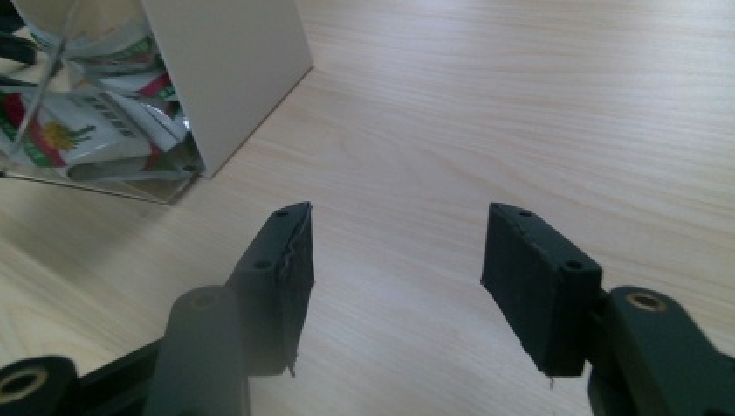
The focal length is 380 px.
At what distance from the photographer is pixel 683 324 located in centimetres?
6.1

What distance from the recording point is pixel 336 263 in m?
0.191

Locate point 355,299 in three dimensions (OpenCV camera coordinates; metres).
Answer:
(-0.006, 0.043, 0.178)

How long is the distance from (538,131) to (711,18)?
0.156 meters

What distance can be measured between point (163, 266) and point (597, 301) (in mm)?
207

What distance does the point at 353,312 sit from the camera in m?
0.175

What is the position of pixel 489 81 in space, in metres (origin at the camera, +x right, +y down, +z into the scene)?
(0.082, -0.085, 0.254)

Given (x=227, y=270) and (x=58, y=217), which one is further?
(x=58, y=217)

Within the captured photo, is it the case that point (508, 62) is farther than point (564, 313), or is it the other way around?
point (508, 62)

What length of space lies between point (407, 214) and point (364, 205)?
0.082 feet

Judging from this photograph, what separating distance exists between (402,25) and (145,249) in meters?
0.255

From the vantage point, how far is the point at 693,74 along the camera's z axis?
0.741 feet

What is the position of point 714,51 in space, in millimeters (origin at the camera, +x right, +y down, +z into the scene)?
(214, -96, 234)

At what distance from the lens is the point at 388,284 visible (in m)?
0.180

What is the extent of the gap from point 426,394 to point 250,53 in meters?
0.216

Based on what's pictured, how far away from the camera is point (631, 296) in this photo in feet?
0.223

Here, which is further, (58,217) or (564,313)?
(58,217)

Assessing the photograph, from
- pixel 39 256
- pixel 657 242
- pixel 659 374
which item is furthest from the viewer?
pixel 39 256

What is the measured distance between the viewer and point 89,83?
22.5 centimetres

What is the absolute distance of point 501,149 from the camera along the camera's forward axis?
217 millimetres

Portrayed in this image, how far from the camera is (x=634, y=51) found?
24.7cm

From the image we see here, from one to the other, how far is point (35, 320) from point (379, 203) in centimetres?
19.5

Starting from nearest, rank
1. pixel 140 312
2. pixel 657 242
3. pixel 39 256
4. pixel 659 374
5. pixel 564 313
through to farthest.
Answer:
pixel 659 374, pixel 564 313, pixel 657 242, pixel 140 312, pixel 39 256
